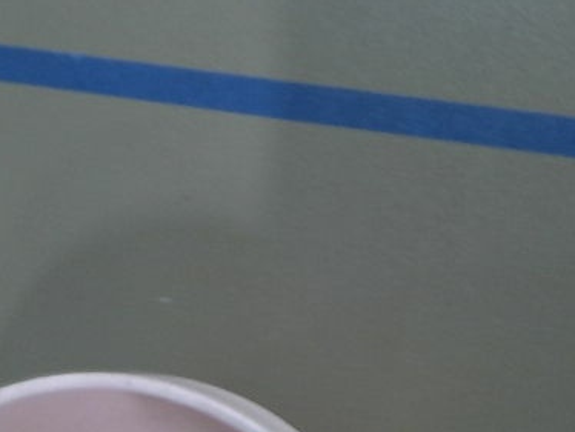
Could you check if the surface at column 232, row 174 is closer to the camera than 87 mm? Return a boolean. false
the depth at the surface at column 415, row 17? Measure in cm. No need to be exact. 20 cm
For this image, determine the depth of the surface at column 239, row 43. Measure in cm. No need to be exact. 21 cm
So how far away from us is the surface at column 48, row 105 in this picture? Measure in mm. 219 mm
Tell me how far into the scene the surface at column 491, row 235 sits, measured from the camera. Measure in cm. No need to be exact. 20 cm
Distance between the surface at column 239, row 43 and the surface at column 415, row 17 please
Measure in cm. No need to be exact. 5 cm
